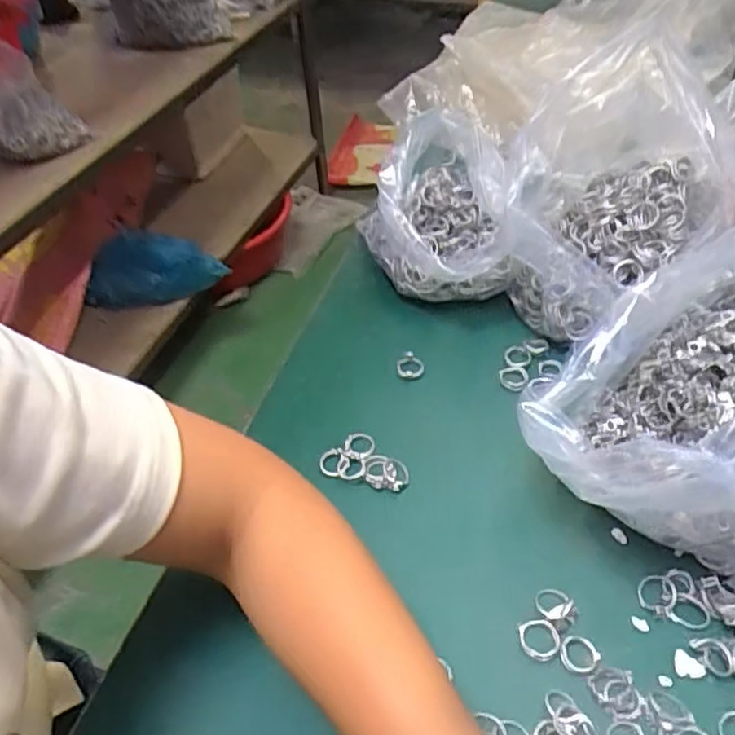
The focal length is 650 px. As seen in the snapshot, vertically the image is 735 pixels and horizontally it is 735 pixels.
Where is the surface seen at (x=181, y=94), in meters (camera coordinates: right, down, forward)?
(-0.314, -0.461, 1.090)

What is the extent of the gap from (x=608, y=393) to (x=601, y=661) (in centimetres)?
15.9

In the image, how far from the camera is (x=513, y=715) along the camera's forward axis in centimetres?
33.5

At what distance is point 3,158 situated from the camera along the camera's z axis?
3.191 feet

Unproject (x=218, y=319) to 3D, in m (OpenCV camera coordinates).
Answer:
(-0.364, -0.117, 1.578)

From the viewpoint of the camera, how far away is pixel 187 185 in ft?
5.104

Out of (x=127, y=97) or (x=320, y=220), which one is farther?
(x=320, y=220)

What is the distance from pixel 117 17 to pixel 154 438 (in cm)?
137.3

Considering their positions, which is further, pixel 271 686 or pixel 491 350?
pixel 491 350

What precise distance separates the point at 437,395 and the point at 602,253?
0.536ft

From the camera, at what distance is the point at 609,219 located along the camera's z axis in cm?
48.9

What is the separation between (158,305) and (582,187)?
37.75 inches

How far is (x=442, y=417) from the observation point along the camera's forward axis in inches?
18.92

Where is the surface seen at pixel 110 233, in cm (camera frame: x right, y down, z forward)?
(-52.9, -27.6, 132.8)

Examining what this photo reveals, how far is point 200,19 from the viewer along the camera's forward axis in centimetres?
113.4

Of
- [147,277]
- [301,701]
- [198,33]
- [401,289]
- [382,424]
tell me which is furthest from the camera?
[147,277]

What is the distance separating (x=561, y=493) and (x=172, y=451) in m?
0.261

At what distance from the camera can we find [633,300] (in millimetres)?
394

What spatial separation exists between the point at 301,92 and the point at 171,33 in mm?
902

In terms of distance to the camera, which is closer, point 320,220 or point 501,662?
point 501,662

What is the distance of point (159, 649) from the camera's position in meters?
0.361

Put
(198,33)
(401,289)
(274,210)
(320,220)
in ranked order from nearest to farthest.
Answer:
(401,289), (198,33), (274,210), (320,220)

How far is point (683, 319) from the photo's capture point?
396 millimetres
